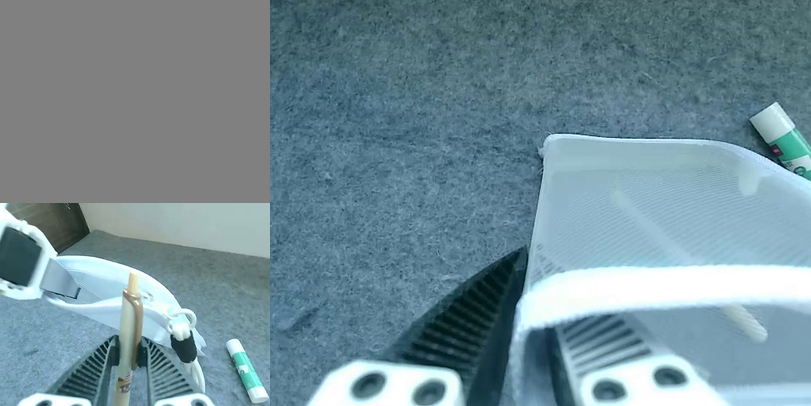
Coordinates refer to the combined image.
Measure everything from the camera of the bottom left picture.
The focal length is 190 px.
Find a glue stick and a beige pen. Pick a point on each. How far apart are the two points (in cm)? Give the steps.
Glue stick: at (244, 369), depth ≈ 24.8 cm
Beige pen: at (129, 330), depth ≈ 12.2 cm
Gap across the image ≈ 15.9 cm
Depth gap = 24.8 - 12.2 = 12.6 cm
Total distance = √(gap across the image² + depth gap²) = √(15.9² + 12.6²) = 20.3 cm
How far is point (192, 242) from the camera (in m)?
0.516
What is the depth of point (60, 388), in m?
0.080
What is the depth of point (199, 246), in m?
0.512
